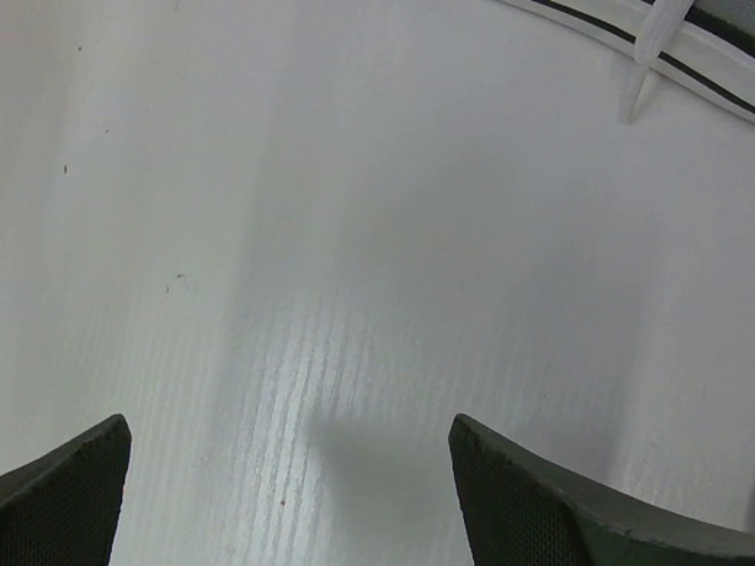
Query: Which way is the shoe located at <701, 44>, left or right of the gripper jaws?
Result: right
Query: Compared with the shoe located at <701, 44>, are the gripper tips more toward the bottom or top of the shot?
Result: bottom
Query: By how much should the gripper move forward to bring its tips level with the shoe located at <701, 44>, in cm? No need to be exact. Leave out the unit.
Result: 8
